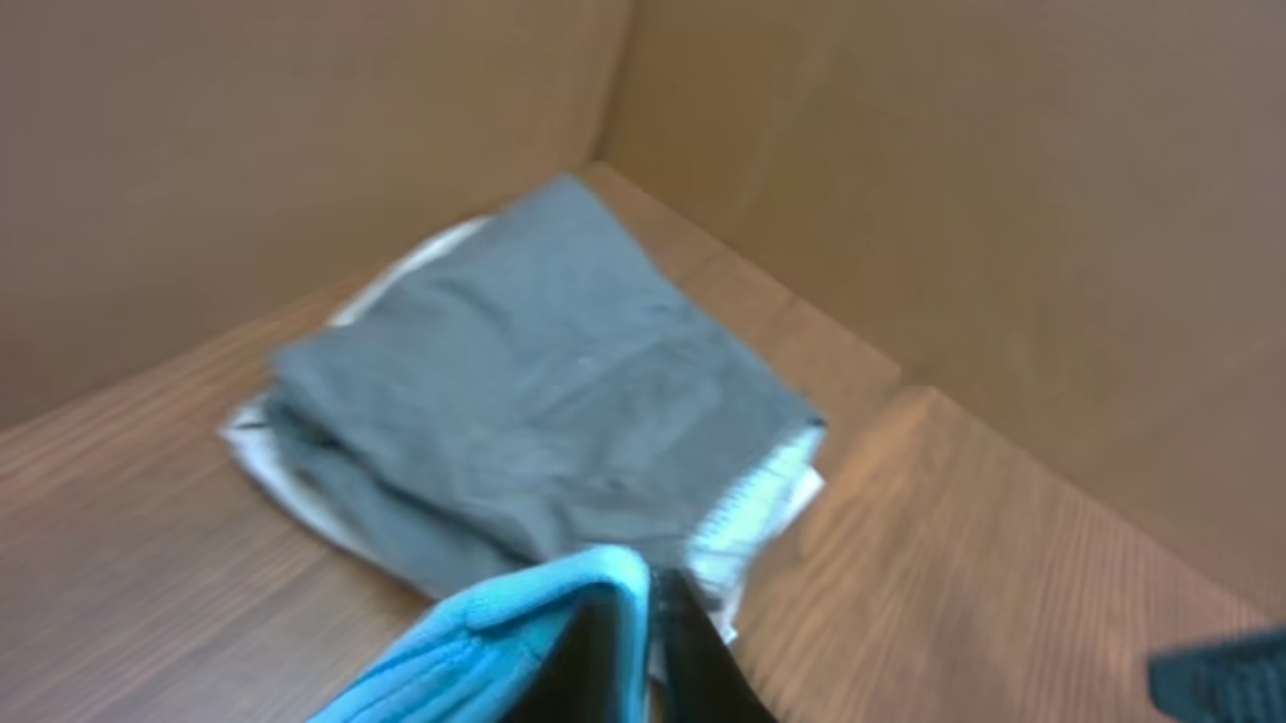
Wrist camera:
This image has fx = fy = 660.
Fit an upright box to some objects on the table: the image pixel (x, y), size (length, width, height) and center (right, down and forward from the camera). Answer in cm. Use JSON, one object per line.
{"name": "gray folded cloth", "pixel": [535, 390], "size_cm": [24.8, 22.7, 12.1], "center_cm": [-5.1, 3.1, 38.2]}

